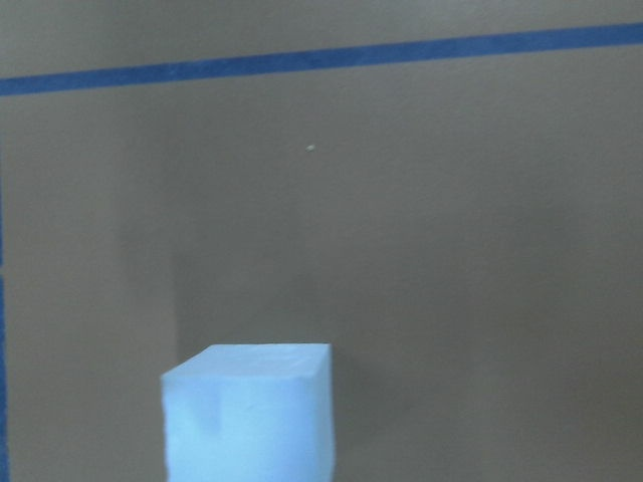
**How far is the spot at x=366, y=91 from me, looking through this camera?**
23.3 centimeters

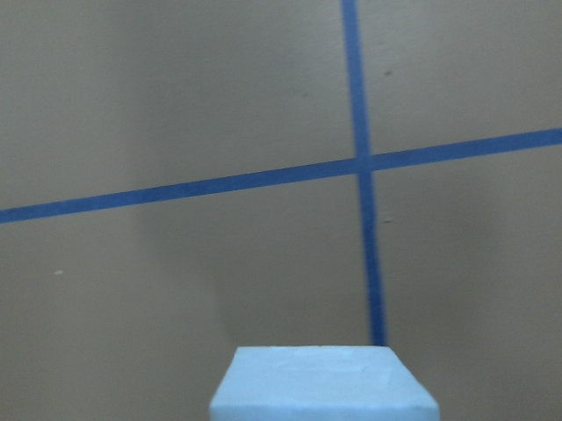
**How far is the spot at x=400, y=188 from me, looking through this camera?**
25.8 centimeters

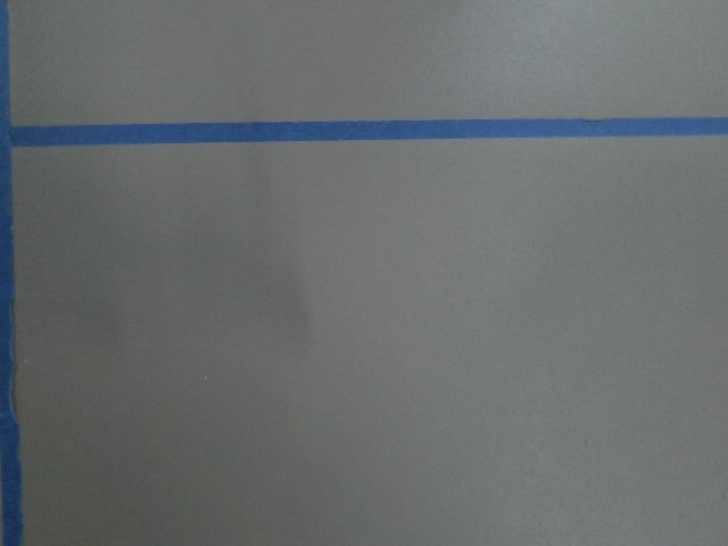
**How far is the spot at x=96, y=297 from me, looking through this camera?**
26.8 centimeters

